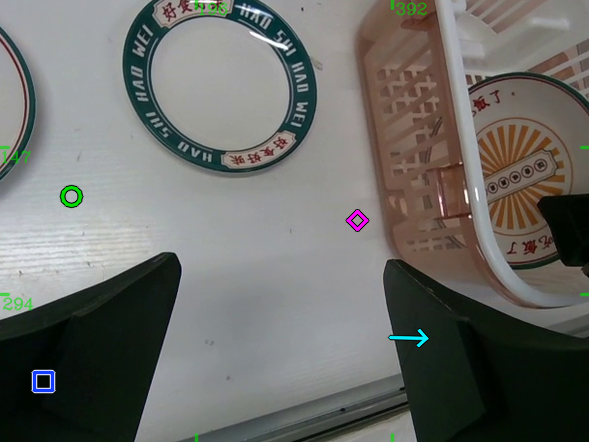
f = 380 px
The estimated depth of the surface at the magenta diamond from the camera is 0.45 metres.
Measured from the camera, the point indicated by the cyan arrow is 0.10 metres away.
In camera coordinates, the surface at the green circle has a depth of 0.34 metres.
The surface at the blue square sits 0.07 metres from the camera.
